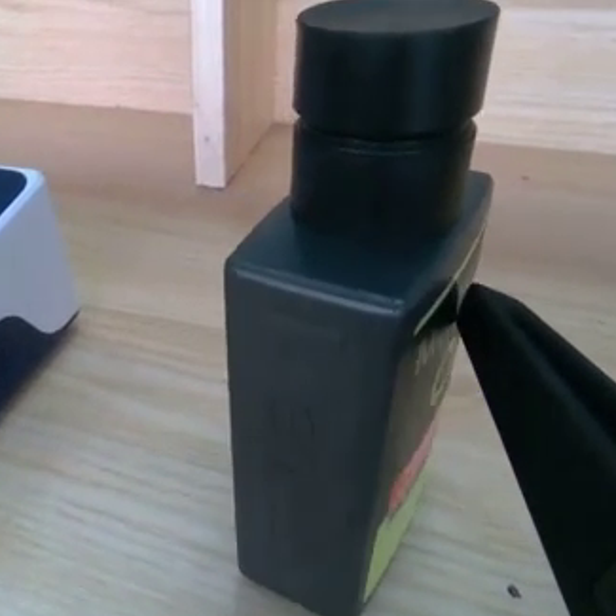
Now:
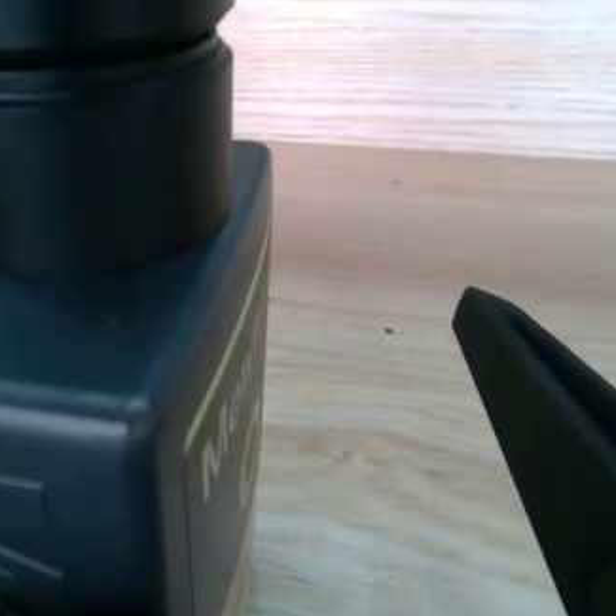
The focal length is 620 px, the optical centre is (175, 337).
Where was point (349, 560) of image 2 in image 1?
[490, 473]
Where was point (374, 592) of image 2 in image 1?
[510, 495]
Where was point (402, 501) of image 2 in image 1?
hidden
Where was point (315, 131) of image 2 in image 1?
hidden
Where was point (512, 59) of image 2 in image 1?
out of view
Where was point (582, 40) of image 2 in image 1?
out of view
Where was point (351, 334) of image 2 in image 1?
hidden
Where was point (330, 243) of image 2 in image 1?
hidden
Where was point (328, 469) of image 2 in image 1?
[471, 409]
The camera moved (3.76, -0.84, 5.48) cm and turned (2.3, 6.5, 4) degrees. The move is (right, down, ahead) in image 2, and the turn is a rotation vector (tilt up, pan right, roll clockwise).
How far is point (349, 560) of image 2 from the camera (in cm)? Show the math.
Same point in image 1: (490, 473)
Lens distortion: small
Corrected for the turn = (490, 473) rotated by (-2.3, -6.5, -4) degrees = (417, 473)
Disparity in y = 473 - 560 = -87 px
Pixels from centre = 473 - 337 = 136 px
Depth = (focal length * move down - pixels from centre * move ahead) / disparity = (620 * (-0.84) - 136 * 5.48) / (-87) = (-520.8 - 745.28) / (-87) = -1266.08 / (-87) = 14.6 cm
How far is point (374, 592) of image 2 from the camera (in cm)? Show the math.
Same point in image 1: (510, 495)
Lens distortion: small
Corrected for the turn = (510, 495) rotated by (-2.3, -6.5, -4) degrees = (437, 492)
Disparity in y = 492 - 592 = -100 px
Pixels from centre = 492 - 337 = 155 px
Depth = (focal length * move down - pixels from centre * move ahead) / disparity = (620 * (-0.84) - 155 * 5.48) / (-100) = (-520.8 - 849.4) / (-100) = -1370.2 / (-100) = 13.7 cm
